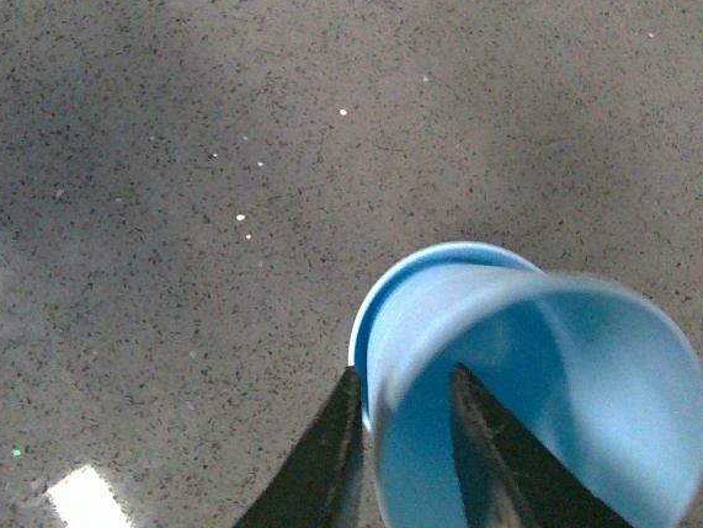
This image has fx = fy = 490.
> between pixel (181, 396) and pixel (307, 86) which is further from camera
(A) pixel (307, 86)
(B) pixel (181, 396)
(A)
> Determine whether pixel (553, 431) or pixel (297, 260) is closer to the camera.
(A) pixel (297, 260)
(B) pixel (553, 431)
(B)
> What's the depth of pixel (542, 86) in this frame?
(A) 270 millimeters
(B) 128 millimeters
(A)
> Give me the range from the camera to pixel (158, 302).
(A) 433 millimeters
(B) 119 millimeters
(C) 228 millimeters
(D) 825 millimeters
(C)
> Can you tell how far pixel (275, 126) is from the camera?
(A) 31 millimeters
(B) 62 millimeters
(C) 125 millimeters
(D) 251 millimeters
(D)
> Tell me the distance between pixel (297, 260) and pixel (542, 86).
(A) 61 millimeters
(B) 168 millimeters
(C) 101 millimeters
(B)
